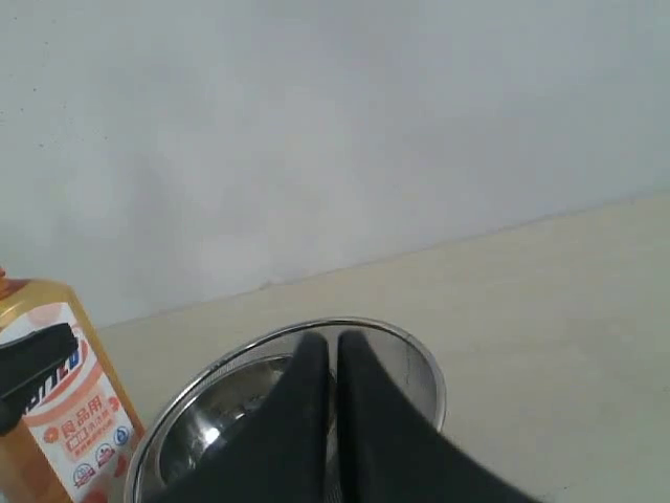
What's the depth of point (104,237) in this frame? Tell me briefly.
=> The estimated depth of point (104,237) from the camera is 726mm.
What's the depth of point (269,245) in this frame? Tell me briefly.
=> The estimated depth of point (269,245) from the camera is 715mm.
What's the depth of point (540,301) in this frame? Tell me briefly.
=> The estimated depth of point (540,301) from the camera is 517mm.
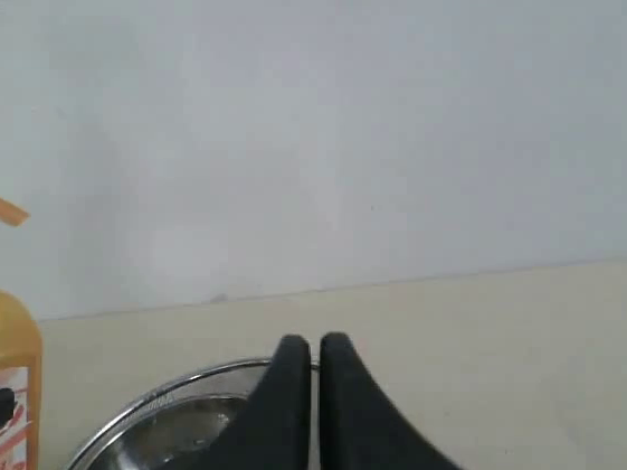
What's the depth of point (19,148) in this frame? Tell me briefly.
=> The estimated depth of point (19,148) from the camera is 652mm.
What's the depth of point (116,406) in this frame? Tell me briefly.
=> The estimated depth of point (116,406) from the camera is 541mm.
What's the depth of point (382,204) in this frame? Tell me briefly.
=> The estimated depth of point (382,204) from the camera is 642mm.
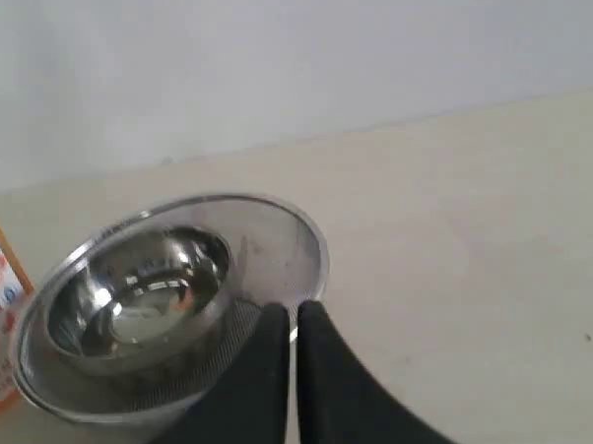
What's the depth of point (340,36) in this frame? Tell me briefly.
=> The estimated depth of point (340,36) from the camera is 605mm.
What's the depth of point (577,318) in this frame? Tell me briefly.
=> The estimated depth of point (577,318) from the camera is 348mm.
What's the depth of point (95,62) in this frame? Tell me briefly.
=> The estimated depth of point (95,62) from the camera is 620mm.
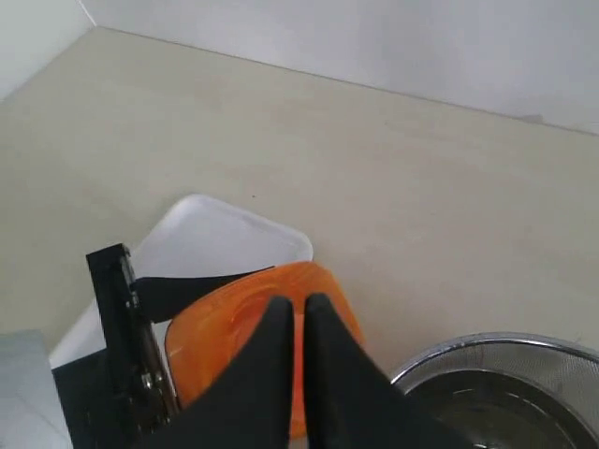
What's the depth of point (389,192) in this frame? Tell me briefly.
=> The estimated depth of point (389,192) from the camera is 504mm.
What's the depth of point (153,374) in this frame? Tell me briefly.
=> The estimated depth of point (153,374) from the camera is 231mm.
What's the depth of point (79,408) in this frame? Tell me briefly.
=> The estimated depth of point (79,408) from the camera is 223mm.
